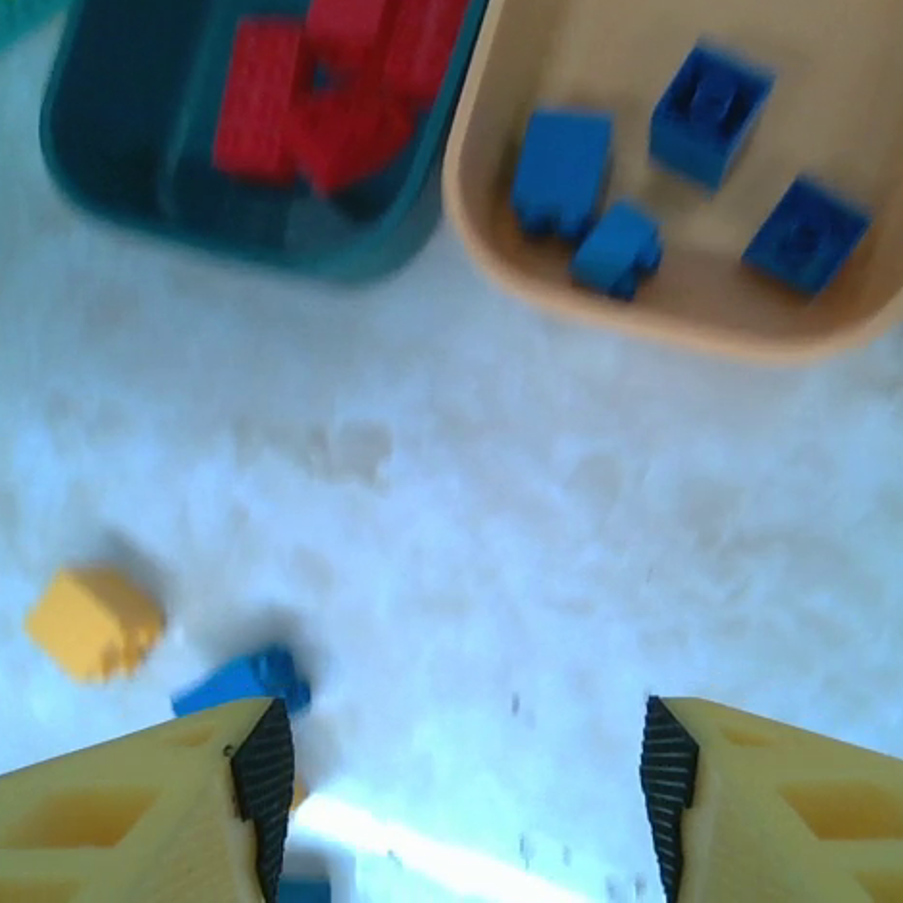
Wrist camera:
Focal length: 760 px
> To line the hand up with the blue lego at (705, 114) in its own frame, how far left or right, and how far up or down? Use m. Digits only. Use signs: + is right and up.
[0.087, 0.063]
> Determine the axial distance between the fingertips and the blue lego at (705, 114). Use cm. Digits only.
22.6
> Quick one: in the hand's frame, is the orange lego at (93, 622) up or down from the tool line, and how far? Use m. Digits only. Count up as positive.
-0.127
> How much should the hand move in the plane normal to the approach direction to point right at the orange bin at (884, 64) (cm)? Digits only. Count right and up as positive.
[16.7, 8.1]
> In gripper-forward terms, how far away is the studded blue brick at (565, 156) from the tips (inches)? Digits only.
9.3
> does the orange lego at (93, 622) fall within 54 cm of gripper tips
yep
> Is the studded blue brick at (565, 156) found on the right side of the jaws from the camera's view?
yep
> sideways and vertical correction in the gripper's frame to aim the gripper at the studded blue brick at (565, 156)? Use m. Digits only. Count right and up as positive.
[0.039, 0.048]
